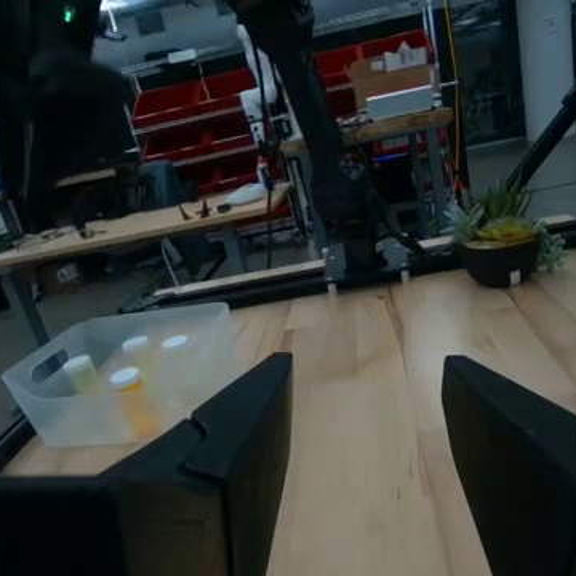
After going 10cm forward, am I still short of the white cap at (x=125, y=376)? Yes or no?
Yes.
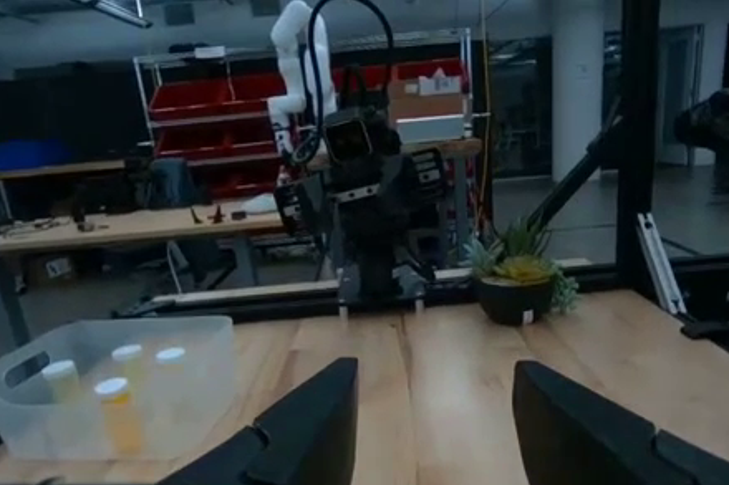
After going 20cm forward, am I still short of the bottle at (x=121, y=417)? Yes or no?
Yes.
